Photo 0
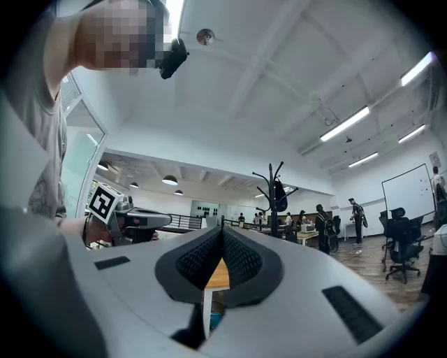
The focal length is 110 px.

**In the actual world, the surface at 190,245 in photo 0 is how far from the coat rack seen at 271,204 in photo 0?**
2.6ft

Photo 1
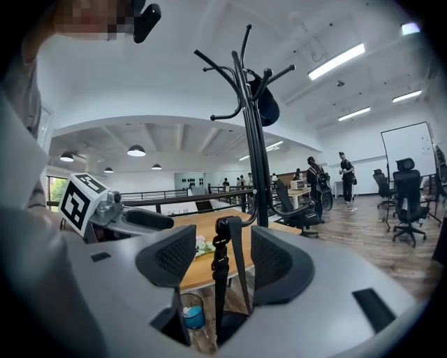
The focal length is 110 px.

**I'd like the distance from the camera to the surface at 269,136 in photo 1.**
7.4ft

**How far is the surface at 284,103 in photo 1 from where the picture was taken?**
8.5ft

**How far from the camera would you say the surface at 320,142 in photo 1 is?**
11.6ft

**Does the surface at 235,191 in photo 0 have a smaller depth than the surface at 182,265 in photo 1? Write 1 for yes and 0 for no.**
0

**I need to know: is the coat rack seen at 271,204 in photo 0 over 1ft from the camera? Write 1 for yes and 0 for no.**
1

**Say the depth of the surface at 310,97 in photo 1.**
6.9ft

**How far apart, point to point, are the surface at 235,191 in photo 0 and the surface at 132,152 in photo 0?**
18.8ft

